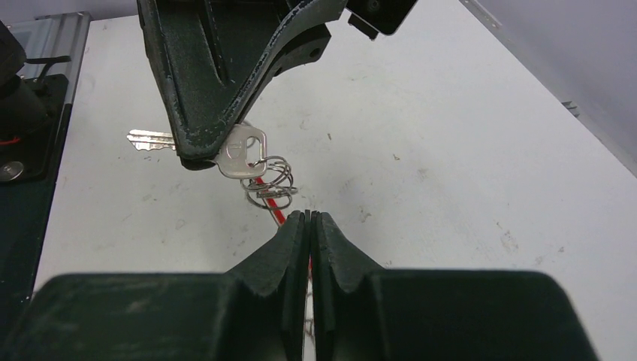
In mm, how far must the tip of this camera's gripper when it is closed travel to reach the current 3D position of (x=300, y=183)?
250

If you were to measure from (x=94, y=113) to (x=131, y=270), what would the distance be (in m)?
0.260

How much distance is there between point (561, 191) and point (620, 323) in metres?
0.151

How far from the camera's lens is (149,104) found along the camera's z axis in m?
0.473

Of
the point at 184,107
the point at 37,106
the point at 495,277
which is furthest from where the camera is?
the point at 37,106

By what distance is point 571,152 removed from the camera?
0.430 metres

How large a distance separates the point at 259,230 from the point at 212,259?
0.057m

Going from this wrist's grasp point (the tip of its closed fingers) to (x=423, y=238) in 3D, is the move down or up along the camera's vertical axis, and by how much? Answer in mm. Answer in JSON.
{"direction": "down", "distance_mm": 46}

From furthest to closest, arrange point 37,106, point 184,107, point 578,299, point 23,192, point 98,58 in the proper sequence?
point 98,58 > point 37,106 > point 23,192 > point 578,299 > point 184,107

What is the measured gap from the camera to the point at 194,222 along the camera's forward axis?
366mm

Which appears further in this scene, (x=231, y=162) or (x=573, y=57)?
(x=573, y=57)

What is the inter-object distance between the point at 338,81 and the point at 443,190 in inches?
9.15

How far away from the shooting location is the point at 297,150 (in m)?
0.427

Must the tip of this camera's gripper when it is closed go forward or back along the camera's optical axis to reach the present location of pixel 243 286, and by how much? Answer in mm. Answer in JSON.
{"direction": "back", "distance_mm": 110}

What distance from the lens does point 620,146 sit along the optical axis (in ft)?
1.441

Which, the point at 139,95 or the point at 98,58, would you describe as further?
the point at 98,58

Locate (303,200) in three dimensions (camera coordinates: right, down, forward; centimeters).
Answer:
(-1.5, 2.4, 38.4)

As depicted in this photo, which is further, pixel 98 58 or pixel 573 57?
pixel 98 58

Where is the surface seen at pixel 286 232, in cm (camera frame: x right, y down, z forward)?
(-1.0, 1.8, 11.3)

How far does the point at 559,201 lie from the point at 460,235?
0.138 m

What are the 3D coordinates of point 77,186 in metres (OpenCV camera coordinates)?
(-0.289, 0.008, 0.392)

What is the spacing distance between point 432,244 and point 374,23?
24.1 centimetres

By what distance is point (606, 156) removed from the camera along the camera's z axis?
0.426 metres

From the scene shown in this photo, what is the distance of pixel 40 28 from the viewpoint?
0.577 meters

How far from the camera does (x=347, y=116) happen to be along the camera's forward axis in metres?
0.463

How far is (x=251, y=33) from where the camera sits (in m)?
0.145

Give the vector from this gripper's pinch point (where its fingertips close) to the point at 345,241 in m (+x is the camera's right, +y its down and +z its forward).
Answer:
(0.012, 0.002, -0.044)
